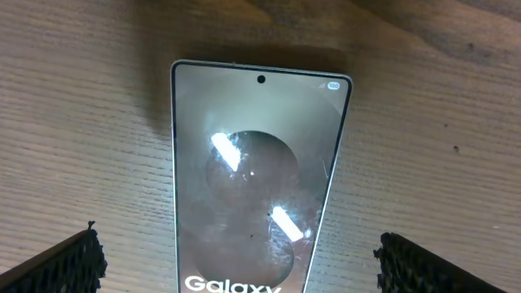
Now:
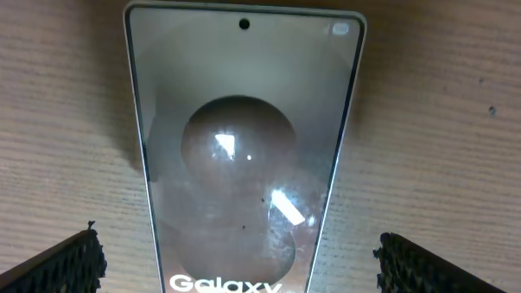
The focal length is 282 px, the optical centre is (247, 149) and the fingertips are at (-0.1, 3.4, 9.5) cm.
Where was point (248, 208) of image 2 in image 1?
[256, 220]
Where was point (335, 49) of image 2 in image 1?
[329, 100]
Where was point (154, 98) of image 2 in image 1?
[188, 130]
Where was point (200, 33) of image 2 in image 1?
[227, 84]
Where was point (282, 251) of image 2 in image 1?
[282, 259]
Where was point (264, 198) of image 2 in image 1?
[270, 212]
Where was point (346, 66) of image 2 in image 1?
[337, 113]
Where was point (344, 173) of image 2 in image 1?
[336, 194]
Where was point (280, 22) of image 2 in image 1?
[288, 78]
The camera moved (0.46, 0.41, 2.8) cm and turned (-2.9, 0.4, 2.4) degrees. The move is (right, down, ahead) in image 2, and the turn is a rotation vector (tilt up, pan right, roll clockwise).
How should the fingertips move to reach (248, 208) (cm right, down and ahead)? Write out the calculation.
Same point in image 1: (256, 220)
Lens distortion: small
With the camera's turn undone = (256, 220) rotated by (2.9, -0.4, -2.4) degrees = (257, 205)
Parallax in x = 257 − 248 = 9 px, too small to triangulate
Depth by eye ≈ 12.3 cm
Right of the camera = (x − centre x) × depth ÷ focal length = (248 − 247) × 12.3 ÷ 282 = 0.0 cm
Down from the camera = (y − centre y) × depth ÷ focal length = (208 − 149) × 12.3 ÷ 282 = 2.6 cm
Offset = (right, down, depth) − fingertips = (0.0, 2.6, 12.3) − (-0.1, 3.4, 9.5) = (0.1, -0.8, 2.8) cm
Between the fingers? no
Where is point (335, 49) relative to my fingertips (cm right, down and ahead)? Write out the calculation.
Same point in image 1: (329, 100)
Lens distortion: small
With the camera's turn undone = (329, 100) rotated by (2.9, -0.4, -2.4) degrees = (325, 82)
Parallax in y = 82 − 49 = 33 px
Pixels from centre = 82 − 149 = -67 px
Depth = (focal length × move down − pixels from centre × move ahead) ÷ parallax = (282 × 0.41 − (-67) × 2.8) ÷ 33 = (115.62 − (-187.6)) ÷ 33 = 303.22 ÷ 33 = 9.2 cm
Right of the camera = (x − centre x) × depth ÷ focal length = (335 − 247) × 9.2 ÷ 282 = 2.9 cm
Down from the camera = (y − centre y) × depth ÷ focal length = (49 − 149) × 9.2 ÷ 282 = -3.3 cm
Offset = (right, down, depth) − fingertips = (2.9, -3.3, 9.2) − (-0.1, 3.4, 9.5) = (3.0, -6.7, -0.3) cm
Between the fingers? no
